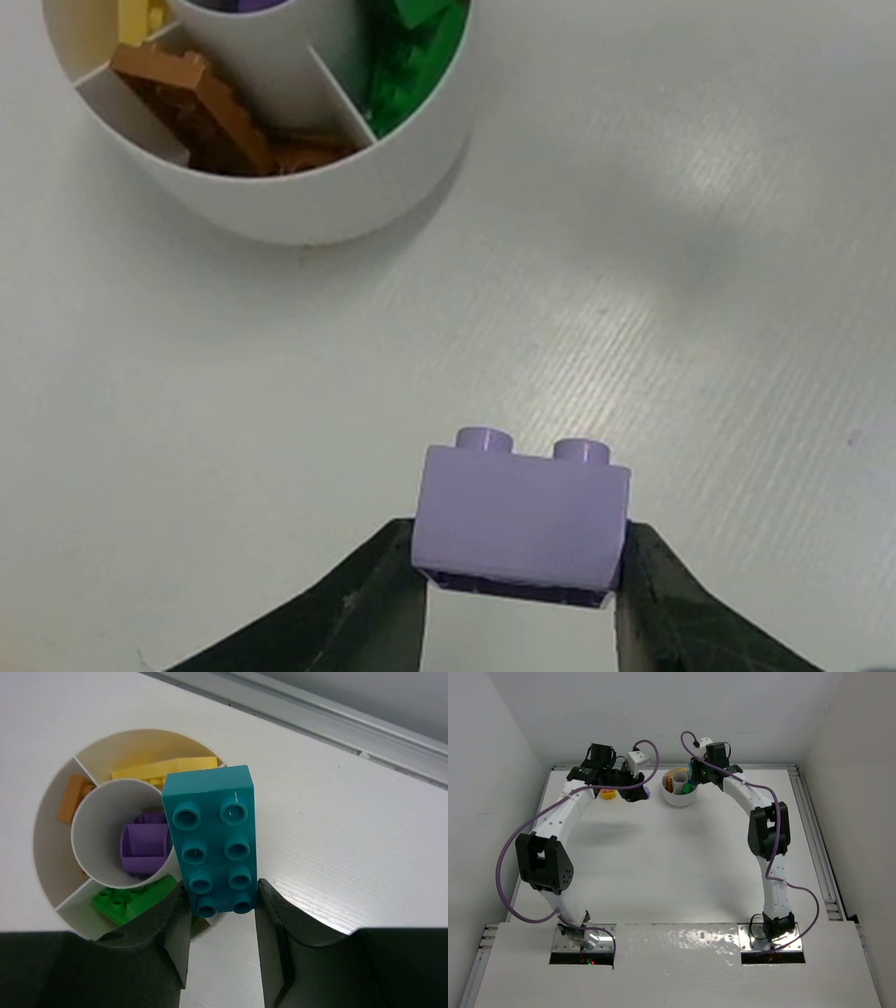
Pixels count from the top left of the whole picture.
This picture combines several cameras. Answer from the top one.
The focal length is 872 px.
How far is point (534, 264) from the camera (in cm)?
38.2
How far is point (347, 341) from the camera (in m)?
0.374
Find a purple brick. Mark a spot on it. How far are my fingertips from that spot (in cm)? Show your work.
Where the fingertips would meet: pixel (516, 541), depth ≈ 14.9 cm
Purple brick: pixel (524, 506), depth ≈ 12.9 cm
Ahead = object depth - fingertip depth = 12.9 - 14.9 = -2.0 cm
Right of the fingertips ≈ 0.2 cm
Down from the fingertips ≈ -0.7 cm
Straight-line distance = sqrt(ahead^2 + right^2 + down^2) = sqrt((-2.0)^2 + 0.2^2 + (-0.7)^2) = 2.1 cm
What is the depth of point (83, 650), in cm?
35.5
